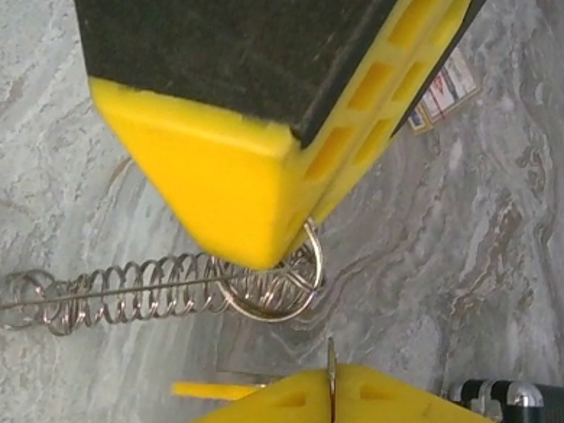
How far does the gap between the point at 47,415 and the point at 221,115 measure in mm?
209

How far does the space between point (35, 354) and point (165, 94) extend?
0.199 m

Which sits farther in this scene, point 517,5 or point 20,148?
point 517,5

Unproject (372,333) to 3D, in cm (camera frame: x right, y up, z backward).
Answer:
(5.7, -7.6, -35.4)

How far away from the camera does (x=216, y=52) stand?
0.074 m

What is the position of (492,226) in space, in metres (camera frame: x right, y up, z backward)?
(0.174, -0.013, -0.455)

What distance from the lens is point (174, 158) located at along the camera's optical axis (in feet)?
0.280

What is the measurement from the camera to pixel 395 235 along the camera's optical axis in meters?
0.384

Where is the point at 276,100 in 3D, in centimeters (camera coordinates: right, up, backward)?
(-0.1, 1.4, -7.1)

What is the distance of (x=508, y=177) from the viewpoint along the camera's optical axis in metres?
0.484

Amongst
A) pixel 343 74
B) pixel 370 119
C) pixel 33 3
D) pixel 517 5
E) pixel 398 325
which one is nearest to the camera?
pixel 343 74

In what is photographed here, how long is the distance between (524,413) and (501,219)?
0.180 metres

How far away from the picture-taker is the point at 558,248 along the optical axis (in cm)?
51.3

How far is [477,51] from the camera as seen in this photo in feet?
1.627

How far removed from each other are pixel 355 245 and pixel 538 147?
0.277m

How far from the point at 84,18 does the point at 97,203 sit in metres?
0.196

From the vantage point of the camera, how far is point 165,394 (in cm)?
27.1

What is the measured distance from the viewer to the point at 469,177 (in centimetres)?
44.9

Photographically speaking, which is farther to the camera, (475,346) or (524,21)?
(524,21)

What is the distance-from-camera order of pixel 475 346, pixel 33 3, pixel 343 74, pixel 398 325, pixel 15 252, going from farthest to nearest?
pixel 475 346 > pixel 398 325 > pixel 33 3 > pixel 15 252 > pixel 343 74

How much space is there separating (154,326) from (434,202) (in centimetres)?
23.2

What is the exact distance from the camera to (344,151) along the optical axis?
0.091m

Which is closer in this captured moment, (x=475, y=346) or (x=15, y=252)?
(x=15, y=252)
